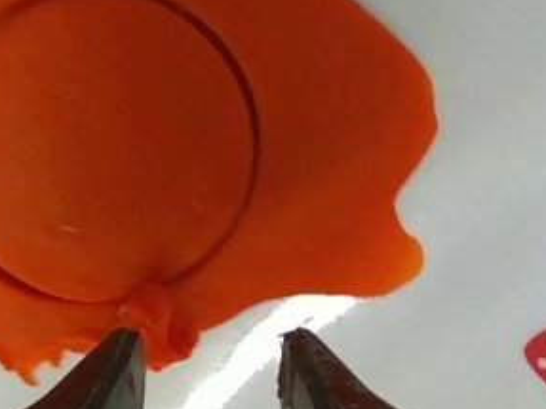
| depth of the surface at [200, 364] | 7.5 in. |
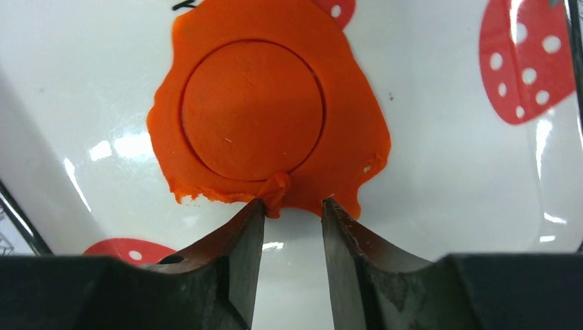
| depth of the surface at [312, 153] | 5.8 in. |
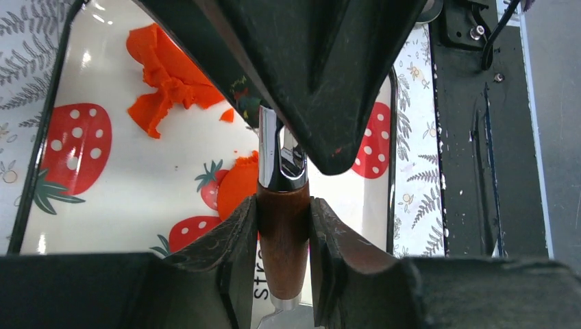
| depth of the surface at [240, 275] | 3.0 in. |
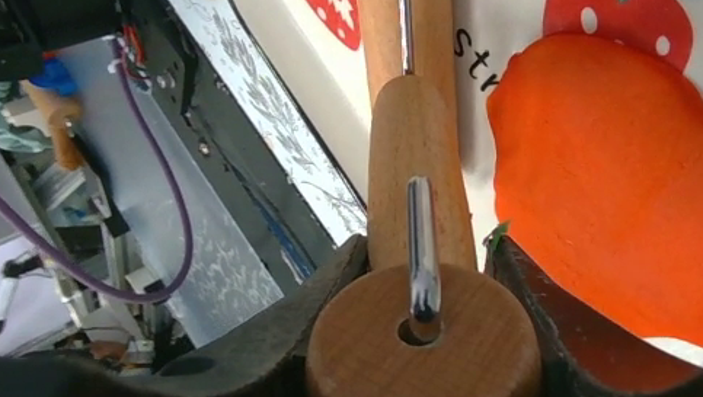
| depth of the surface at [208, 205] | 21.2 in. |
